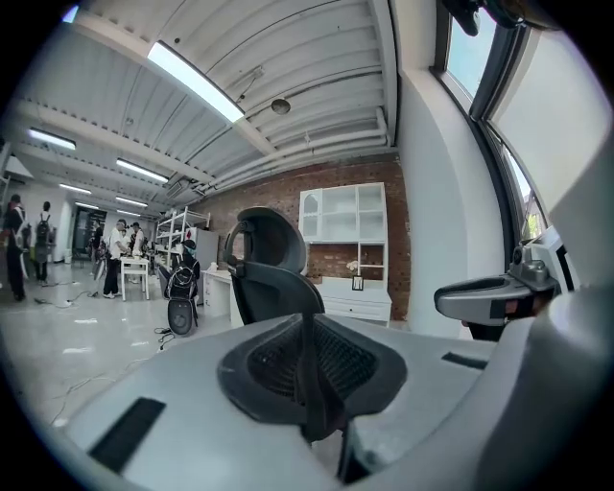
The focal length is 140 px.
**Tell me the distance from the viewpoint to pixel (338, 259). No need to be exact. Reply in plain English.**
1.8 m from the camera.

**In this picture, how far from the camera is pixel (182, 160)? No need to be exact. Reply in plain English.**
Approximately 2.2 m.

**Find which of the chair at (270, 279) and pixel (199, 151) lies farther from the camera. Reply in plain English.**
My answer is pixel (199, 151).

**Estimate the camera's range to pixel (224, 295). No need to be exact. Reply in plain English.**
Close to 2.1 m.

**Is pixel (286, 266) in front of pixel (425, 145), as seen from the camera? Return a boolean.**
true

